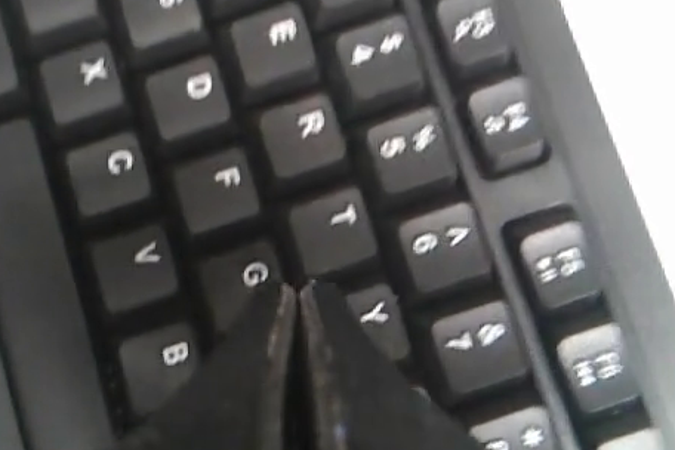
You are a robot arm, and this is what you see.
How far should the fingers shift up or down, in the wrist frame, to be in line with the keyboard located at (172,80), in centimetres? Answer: In end-effector coordinates, the vertical delta from the gripper's pointing axis to the keyboard located at (172,80) is 3.9 cm up.
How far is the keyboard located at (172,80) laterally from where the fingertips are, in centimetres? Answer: The TCP must translate sideways to align with the keyboard located at (172,80), by 2.4 cm left.
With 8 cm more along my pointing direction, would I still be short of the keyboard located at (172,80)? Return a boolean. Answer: False
